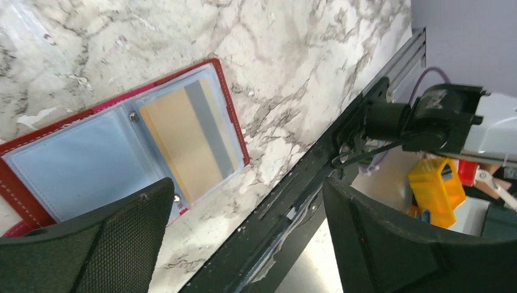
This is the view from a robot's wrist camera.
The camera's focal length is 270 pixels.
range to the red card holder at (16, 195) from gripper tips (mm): 122
